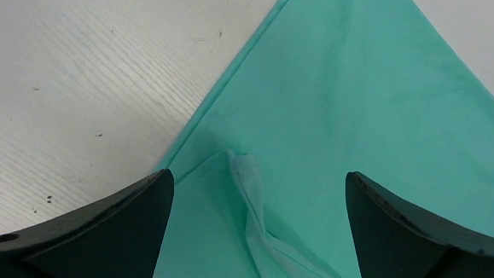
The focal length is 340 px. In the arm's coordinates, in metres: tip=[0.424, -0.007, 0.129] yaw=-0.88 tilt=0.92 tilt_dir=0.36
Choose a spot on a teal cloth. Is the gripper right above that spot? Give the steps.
Teal cloth: at (345, 83)
Where the gripper would land: (208, 157)
Error right in the image: about 0.118 m
Error up in the image: about 0.061 m
Image right, in the arm's axes = (cos(yaw), sin(yaw)) = (cos(-0.88), sin(-0.88)) = (0.637, -0.771)
Image up, in the arm's axes = (-sin(yaw), cos(yaw)) = (0.771, 0.637)
Move = error right * image right + error up * image up = 0.118 * (0.637, -0.771) + 0.061 * (0.771, 0.637) = (0.122, -0.052) m
Target = tip + move = (0.424, -0.007) + (0.122, -0.052) = (0.546, -0.059) m
Length of the move = sqrt(0.122^2 + (-0.052)^2) = 0.133 m
Lined up (within 0.02 m)? 0.133 >= 0.02, so no
